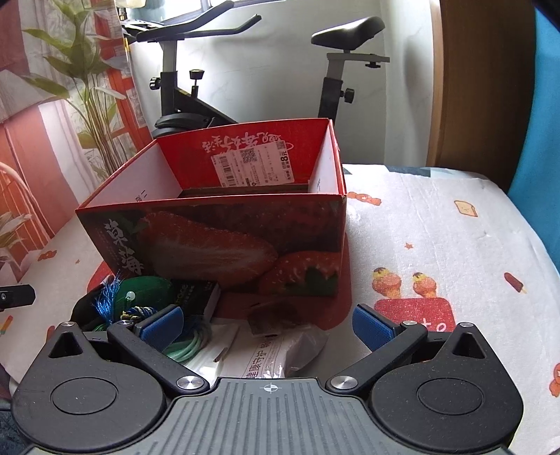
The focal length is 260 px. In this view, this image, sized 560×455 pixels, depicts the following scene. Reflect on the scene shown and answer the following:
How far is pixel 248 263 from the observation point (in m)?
0.252

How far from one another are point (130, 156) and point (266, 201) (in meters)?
0.705

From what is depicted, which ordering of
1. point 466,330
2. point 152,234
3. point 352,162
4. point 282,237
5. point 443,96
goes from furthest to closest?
point 352,162 > point 443,96 > point 152,234 > point 282,237 > point 466,330

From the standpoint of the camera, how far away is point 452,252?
284mm

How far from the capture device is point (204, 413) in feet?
0.164

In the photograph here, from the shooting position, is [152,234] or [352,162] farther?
[352,162]

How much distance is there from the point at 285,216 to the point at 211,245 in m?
0.080

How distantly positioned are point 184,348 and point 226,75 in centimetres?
112.1

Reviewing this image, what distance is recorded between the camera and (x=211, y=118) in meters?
0.837

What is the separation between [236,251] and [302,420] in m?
0.201

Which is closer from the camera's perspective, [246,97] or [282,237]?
[282,237]

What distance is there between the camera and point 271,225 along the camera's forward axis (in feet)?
0.709

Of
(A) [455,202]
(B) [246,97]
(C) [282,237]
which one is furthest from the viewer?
(B) [246,97]

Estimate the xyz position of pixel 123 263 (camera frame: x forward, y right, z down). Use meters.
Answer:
(0.296, -0.185, 0.024)

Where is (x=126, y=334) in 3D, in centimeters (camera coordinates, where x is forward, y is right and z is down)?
(8.2, -5.3, 3.3)

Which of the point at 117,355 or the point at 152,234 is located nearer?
the point at 117,355

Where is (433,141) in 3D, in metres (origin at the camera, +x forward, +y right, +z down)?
(0.490, 0.386, -0.239)

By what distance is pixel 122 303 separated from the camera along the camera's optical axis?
0.631 feet

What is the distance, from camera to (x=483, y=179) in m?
0.399

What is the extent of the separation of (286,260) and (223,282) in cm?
8.2

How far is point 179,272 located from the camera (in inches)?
11.15

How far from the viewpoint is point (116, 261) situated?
0.975ft

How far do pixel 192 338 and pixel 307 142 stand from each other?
0.312 m
